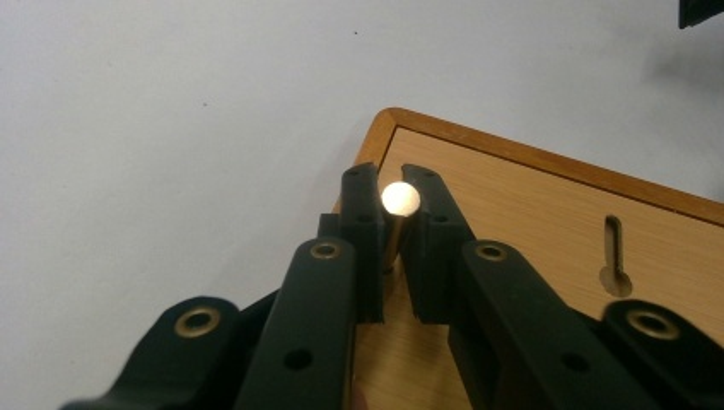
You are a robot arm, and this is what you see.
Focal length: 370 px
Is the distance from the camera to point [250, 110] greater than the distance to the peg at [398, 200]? yep
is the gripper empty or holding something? it's holding something between its two fingers.
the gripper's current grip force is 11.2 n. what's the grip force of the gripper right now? 11.2 n
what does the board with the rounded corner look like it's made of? it looks like it's made of wood.
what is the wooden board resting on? the board is lying on a plain whitish surface.
